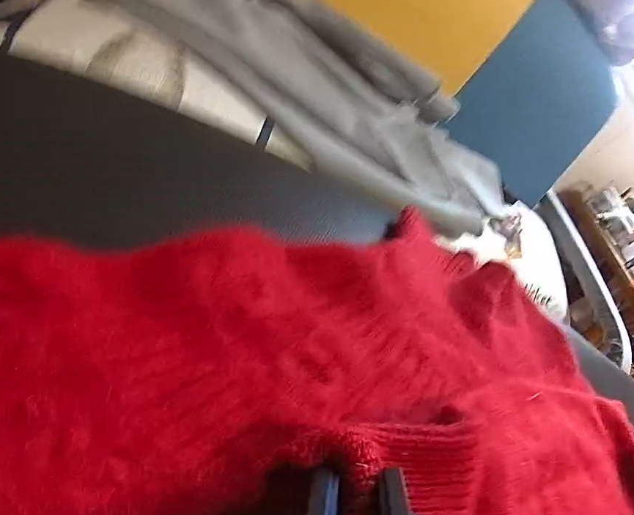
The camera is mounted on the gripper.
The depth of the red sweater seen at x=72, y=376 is 4.5 inches.
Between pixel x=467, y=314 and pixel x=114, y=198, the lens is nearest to pixel x=114, y=198.
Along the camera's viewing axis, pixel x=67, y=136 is 7.7 inches out.
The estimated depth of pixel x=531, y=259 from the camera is 31.0 inches.
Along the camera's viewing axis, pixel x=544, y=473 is 7.9 inches out.
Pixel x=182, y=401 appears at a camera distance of 5.1 inches.
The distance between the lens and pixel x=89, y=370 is 4.7 inches.
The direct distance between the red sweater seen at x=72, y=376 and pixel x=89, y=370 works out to 0.2 inches.
